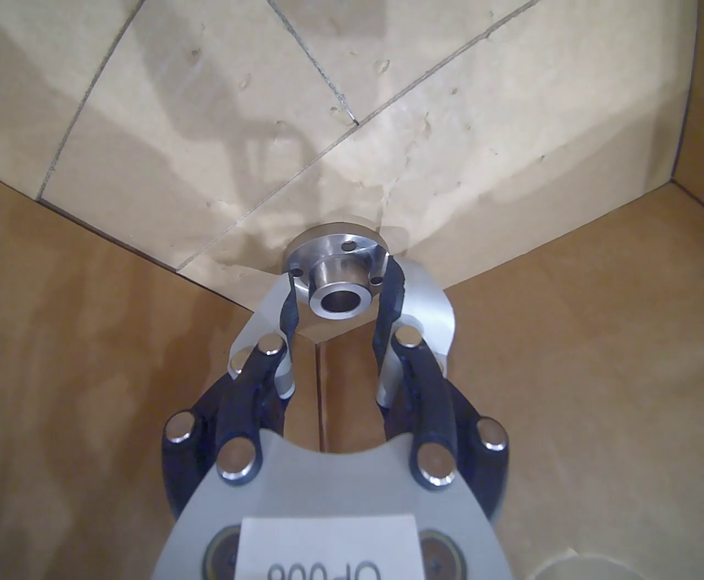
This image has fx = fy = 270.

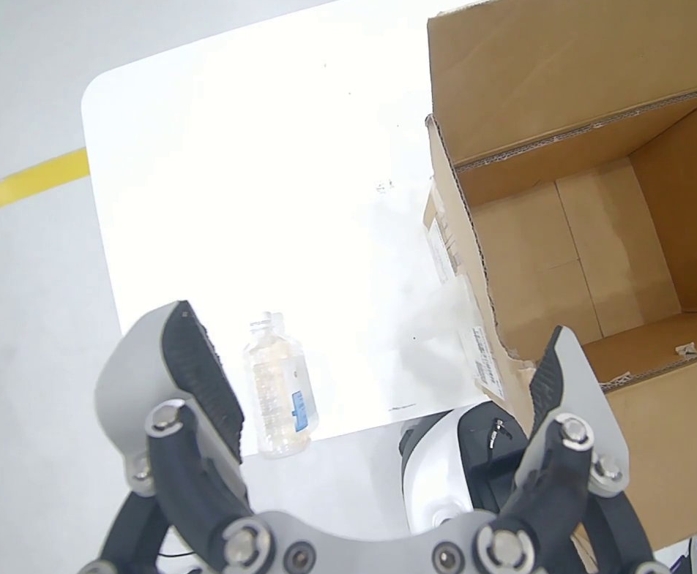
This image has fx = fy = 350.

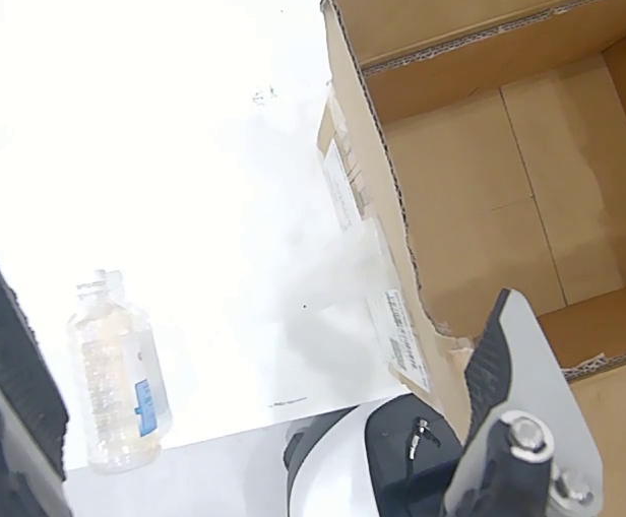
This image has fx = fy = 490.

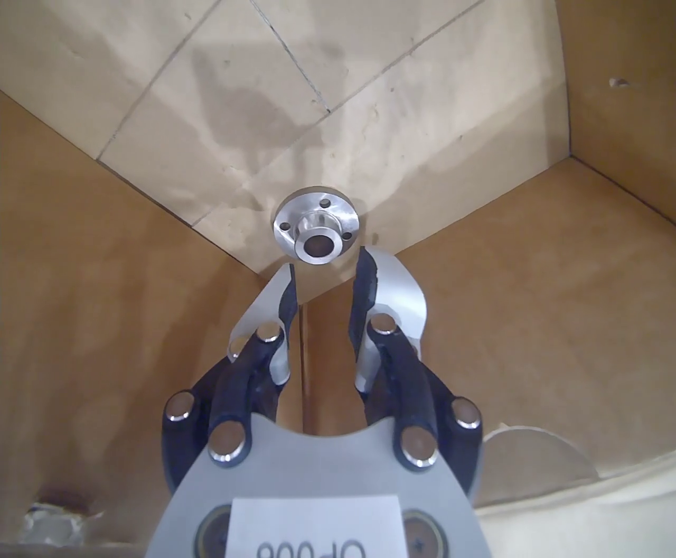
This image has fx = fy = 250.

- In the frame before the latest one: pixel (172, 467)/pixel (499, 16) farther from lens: pixel (172, 467)
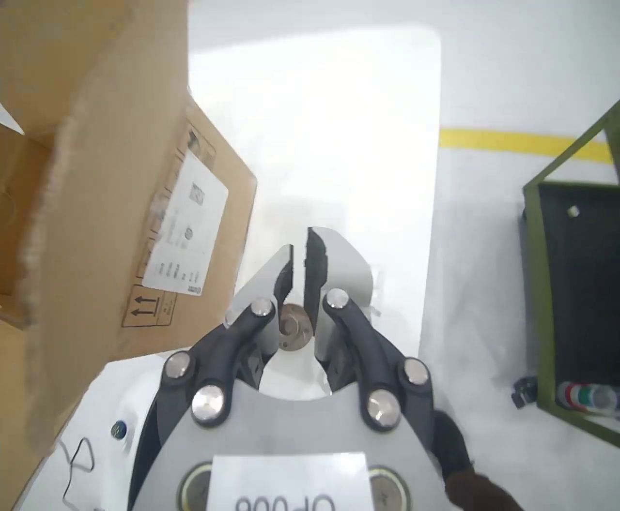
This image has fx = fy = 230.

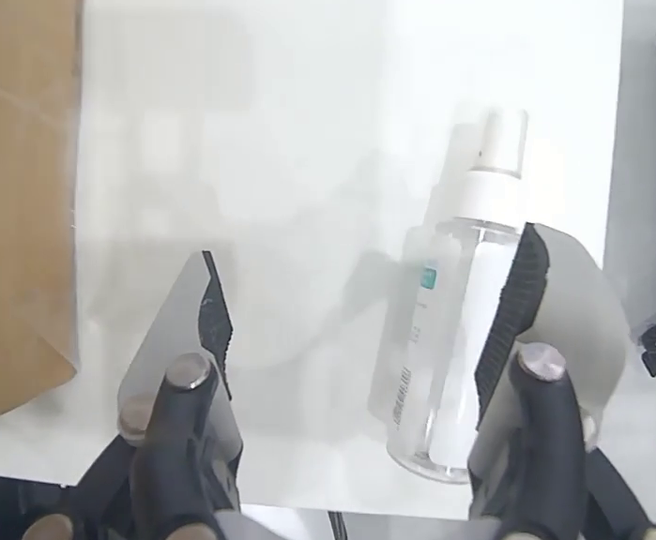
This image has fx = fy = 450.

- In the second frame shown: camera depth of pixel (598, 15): 0.226 meters
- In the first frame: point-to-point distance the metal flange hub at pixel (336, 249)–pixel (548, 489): 0.128 meters
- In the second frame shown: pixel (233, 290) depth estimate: 0.500 meters
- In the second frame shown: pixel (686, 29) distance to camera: 0.239 meters
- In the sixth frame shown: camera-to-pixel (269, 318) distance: 0.205 meters
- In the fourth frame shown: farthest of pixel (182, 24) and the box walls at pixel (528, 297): the box walls at pixel (528, 297)
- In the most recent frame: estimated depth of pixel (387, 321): 0.202 meters
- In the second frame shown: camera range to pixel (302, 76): 0.510 meters
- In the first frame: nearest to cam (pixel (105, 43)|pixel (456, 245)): pixel (105, 43)
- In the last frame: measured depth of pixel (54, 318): 0.197 meters
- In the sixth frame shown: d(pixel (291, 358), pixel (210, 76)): 0.131 meters
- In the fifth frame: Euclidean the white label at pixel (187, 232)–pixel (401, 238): 0.241 meters
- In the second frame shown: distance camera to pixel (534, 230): 0.452 meters
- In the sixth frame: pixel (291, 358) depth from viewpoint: 0.205 meters
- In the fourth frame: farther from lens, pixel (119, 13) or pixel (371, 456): pixel (119, 13)
